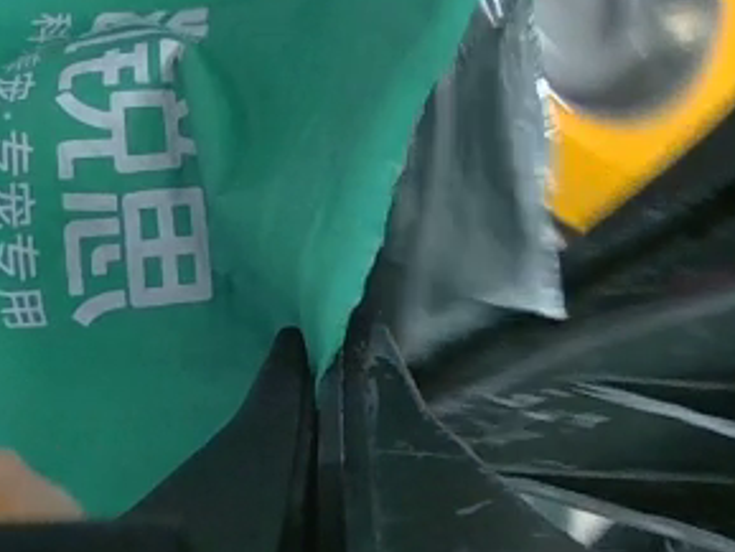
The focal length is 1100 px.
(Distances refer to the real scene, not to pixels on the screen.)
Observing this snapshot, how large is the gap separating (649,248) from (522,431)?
0.116 feet

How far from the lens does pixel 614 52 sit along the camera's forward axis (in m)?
0.557

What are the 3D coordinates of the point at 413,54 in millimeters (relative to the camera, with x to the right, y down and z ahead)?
(6, -28, 137)

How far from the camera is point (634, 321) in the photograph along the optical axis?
0.166 m

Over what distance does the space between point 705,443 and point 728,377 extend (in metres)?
0.012

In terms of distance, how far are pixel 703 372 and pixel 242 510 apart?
0.110 metres

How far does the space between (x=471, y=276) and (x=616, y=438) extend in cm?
3.8

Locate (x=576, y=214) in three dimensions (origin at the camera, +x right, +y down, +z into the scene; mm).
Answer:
(101, -30, 539)

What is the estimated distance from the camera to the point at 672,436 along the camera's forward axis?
0.593 feet

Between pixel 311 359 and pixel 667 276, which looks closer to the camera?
pixel 311 359

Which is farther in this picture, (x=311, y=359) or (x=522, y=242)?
(x=522, y=242)

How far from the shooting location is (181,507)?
87 millimetres

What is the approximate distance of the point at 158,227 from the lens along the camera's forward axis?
0.168 meters

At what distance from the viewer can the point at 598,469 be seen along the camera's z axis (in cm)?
18.5

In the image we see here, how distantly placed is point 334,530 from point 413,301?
8.4 cm

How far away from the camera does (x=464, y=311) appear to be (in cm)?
17.1

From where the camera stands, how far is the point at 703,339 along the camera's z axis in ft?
0.561

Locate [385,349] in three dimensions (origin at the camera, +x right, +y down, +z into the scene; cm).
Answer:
(0.2, 0.9, 13.7)

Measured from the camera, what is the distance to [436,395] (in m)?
0.173

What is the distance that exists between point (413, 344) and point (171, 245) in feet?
0.133
